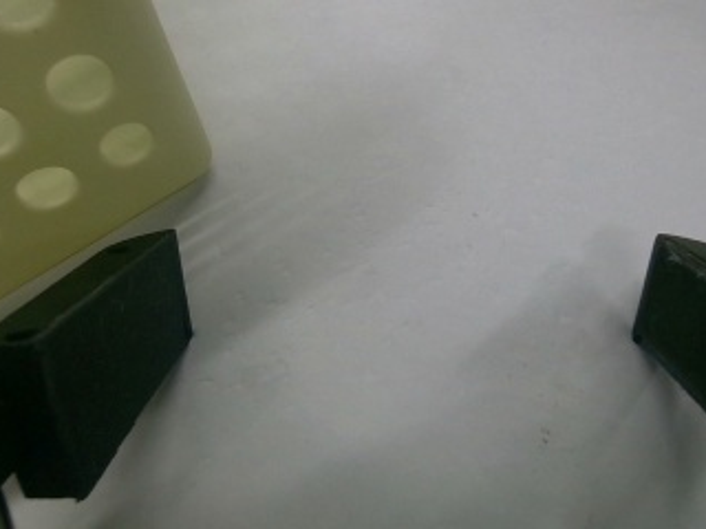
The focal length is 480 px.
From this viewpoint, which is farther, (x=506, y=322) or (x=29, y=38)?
(x=506, y=322)

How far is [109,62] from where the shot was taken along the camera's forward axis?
0.08m

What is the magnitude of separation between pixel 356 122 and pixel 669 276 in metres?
0.08

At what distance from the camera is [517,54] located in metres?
0.13

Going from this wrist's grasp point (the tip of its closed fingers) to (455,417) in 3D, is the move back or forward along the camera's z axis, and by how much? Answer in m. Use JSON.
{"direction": "back", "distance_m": 0.022}

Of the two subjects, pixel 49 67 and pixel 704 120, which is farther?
pixel 704 120

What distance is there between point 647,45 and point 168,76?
0.12m

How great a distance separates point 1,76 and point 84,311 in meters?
0.04

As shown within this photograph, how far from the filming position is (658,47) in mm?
128

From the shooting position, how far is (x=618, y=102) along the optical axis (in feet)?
0.39

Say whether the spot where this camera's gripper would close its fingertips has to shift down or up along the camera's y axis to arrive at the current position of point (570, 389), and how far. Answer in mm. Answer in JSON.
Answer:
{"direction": "down", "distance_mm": 22}

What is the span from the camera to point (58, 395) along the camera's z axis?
59 mm

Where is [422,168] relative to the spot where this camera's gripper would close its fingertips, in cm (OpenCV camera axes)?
(0.0, -2.5, 0.2)

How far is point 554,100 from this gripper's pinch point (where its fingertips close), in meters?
0.06

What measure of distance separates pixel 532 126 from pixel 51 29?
0.10 metres

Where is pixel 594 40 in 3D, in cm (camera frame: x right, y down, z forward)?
(6.8, -6.3, 12.9)

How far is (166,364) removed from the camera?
0.275ft

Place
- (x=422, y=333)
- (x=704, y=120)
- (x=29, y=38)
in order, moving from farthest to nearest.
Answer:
(x=704, y=120)
(x=422, y=333)
(x=29, y=38)

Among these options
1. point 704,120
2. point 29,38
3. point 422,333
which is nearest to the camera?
point 29,38

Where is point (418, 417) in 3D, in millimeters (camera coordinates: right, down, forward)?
(12, 29, 89)

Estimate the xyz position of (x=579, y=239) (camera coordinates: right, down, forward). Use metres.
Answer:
(0.050, -0.006, 0.103)

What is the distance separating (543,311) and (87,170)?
0.09 m

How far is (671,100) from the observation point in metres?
0.12

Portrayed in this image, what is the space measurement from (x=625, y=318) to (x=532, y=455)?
0.04 m

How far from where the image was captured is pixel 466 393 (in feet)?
0.30

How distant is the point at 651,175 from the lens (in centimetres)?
11.0

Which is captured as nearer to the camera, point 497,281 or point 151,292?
point 151,292
